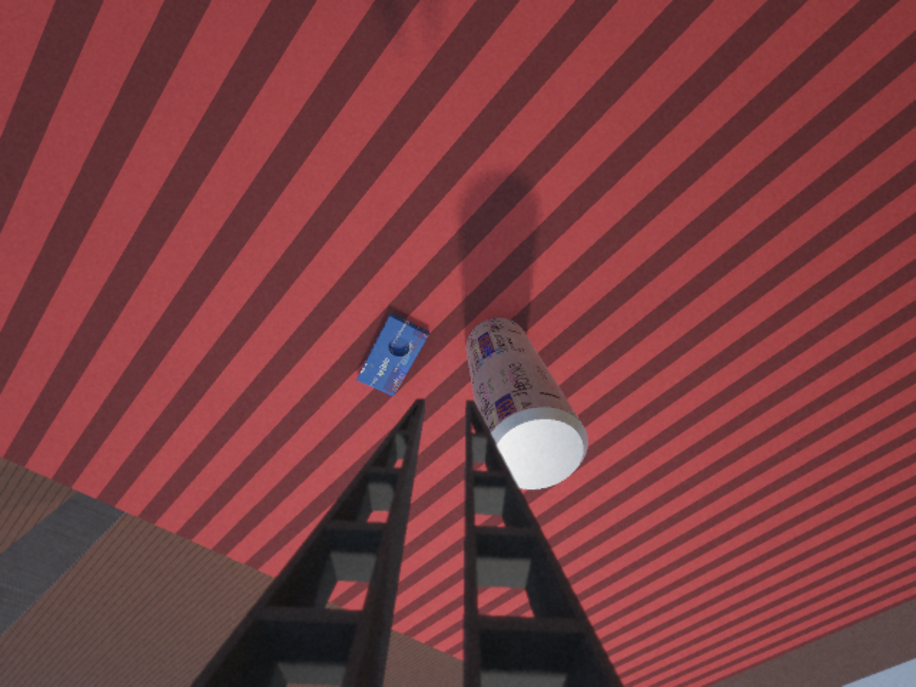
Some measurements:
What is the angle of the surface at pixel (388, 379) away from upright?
About 90 degrees
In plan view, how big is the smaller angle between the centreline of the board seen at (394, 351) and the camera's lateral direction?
About 60 degrees
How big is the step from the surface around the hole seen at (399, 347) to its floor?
About 0.7 centimeters
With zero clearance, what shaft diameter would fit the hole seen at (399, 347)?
About 1.8 centimeters
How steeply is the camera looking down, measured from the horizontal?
About 66 degrees
